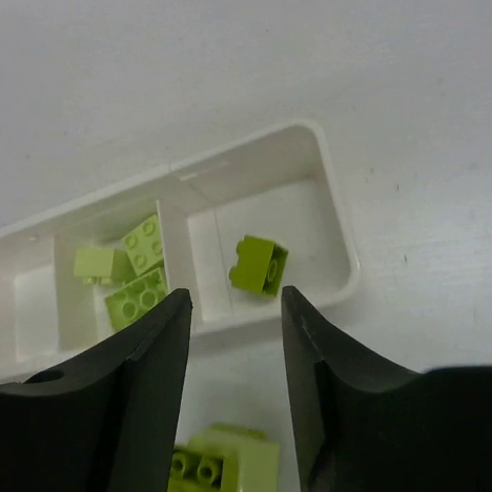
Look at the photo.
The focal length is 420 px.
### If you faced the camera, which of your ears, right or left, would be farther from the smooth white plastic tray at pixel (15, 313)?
Left.

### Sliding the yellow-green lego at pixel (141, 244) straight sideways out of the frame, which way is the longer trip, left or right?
Right.

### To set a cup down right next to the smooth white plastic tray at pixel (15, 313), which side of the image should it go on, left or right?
Left.

